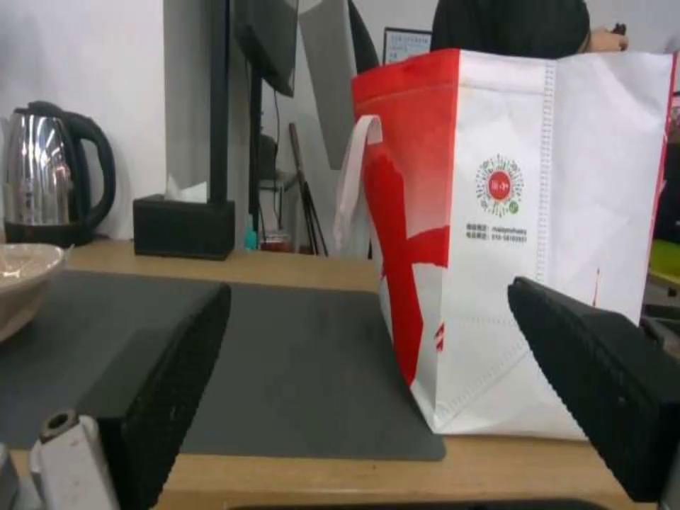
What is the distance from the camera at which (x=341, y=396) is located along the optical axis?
39.3 centimetres

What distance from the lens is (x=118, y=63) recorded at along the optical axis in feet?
2.689

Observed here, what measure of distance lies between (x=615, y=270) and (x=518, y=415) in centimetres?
13.7

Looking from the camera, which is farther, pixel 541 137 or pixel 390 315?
pixel 390 315

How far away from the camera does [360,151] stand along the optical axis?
0.382 m

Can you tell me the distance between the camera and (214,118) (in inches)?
37.20

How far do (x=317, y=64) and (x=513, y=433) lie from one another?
178.8 cm

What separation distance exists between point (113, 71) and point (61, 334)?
583 mm

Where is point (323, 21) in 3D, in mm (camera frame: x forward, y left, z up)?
(1678, 87, 866)

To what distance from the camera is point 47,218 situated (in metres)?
0.739

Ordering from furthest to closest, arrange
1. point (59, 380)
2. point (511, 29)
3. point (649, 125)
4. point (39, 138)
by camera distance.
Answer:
point (511, 29) > point (39, 138) > point (59, 380) > point (649, 125)

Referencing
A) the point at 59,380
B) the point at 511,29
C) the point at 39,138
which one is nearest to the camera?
the point at 59,380

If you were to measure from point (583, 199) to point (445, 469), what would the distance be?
227mm

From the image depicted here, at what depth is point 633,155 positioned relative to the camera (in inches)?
12.39

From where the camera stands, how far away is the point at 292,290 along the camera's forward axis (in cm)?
67.2

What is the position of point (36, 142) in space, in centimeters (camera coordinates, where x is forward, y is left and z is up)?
(71.1, 62.9, 18.2)

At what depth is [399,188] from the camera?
0.367m

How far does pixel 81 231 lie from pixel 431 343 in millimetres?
828

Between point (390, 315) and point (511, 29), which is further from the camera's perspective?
point (511, 29)

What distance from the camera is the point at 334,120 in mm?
1893

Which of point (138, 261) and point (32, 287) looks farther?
point (138, 261)

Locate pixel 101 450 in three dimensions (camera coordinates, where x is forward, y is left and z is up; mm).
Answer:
(67, 47, -28)

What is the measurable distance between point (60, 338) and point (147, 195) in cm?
49.7
